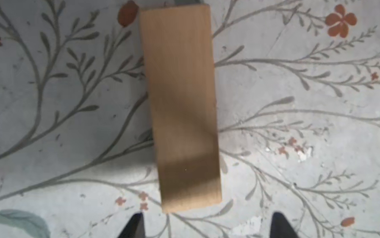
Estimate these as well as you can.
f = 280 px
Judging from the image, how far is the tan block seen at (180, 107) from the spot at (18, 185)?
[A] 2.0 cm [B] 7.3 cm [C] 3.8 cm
[B]
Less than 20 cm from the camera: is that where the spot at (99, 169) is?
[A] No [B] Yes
[B]
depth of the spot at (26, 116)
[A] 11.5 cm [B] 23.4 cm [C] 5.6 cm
[A]
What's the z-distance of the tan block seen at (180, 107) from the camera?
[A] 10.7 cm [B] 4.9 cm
[A]
